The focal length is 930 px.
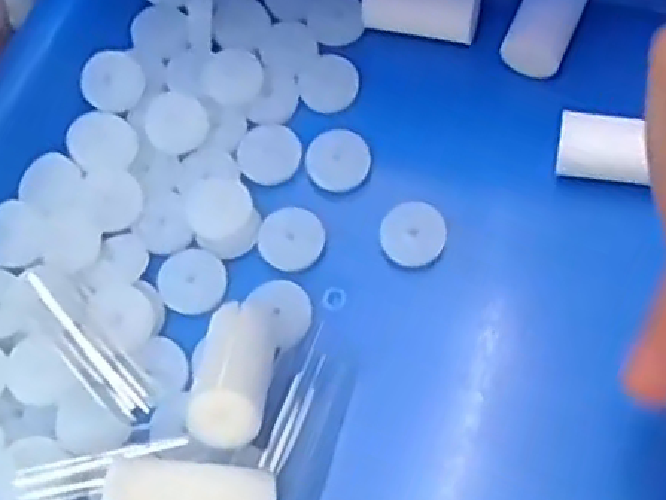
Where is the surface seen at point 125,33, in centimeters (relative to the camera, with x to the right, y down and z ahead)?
(-7.5, -7.9, 34.5)

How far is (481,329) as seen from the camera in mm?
284

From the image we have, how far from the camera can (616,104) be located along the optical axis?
321 millimetres

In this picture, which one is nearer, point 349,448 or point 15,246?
point 349,448

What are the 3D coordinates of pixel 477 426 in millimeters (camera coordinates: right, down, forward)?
(42, 52, 270)

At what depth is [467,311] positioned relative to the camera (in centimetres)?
28.7

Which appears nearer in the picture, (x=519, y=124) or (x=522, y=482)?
(x=522, y=482)

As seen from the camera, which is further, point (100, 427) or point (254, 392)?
point (100, 427)

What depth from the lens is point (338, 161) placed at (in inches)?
12.30

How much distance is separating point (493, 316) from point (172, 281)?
10.2 centimetres

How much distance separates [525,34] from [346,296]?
0.110m

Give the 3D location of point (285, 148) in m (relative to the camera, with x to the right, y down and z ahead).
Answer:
(-0.016, -0.035, 0.318)

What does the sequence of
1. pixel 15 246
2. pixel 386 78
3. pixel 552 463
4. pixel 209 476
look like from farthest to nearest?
pixel 386 78, pixel 15 246, pixel 552 463, pixel 209 476

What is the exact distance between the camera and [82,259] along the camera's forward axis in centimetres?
30.0

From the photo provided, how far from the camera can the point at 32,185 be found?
31.0 centimetres

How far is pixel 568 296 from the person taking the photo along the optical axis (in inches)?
11.15

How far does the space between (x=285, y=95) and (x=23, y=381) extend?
0.128 m

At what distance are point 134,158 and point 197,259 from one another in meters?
0.045

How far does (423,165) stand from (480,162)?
0.063 feet

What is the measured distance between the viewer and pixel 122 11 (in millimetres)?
347

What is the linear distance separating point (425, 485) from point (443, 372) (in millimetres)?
35

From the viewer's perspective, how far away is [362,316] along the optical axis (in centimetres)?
29.1

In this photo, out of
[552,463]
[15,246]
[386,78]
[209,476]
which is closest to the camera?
[209,476]
